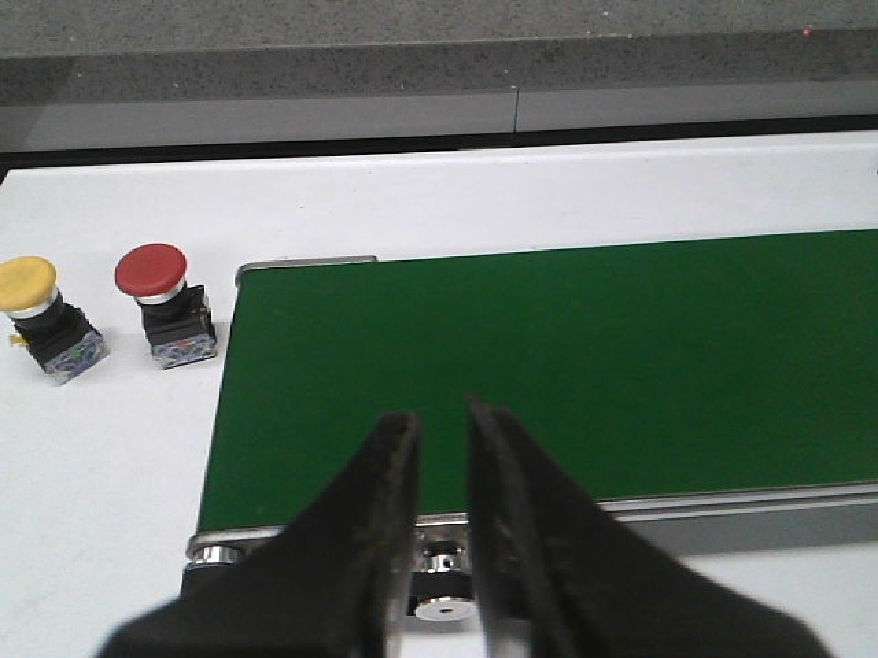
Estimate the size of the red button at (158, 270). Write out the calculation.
Physical span ≈ 3.7 cm
Edges: (115, 270), (184, 270)
Span in the image = 184 − 115 = 69 px
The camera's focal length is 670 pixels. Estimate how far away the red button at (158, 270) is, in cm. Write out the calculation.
Distance = focal length × physical span / span in the image = 670 × 3.7 / 69 = 35.9 cm
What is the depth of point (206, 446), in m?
0.385
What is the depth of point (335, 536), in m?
0.076
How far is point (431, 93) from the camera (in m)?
0.516
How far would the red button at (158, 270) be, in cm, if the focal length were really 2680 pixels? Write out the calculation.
Distance = focal length × physical span / span in the image = 2680 × 3.7 / 69 = 143.7 cm
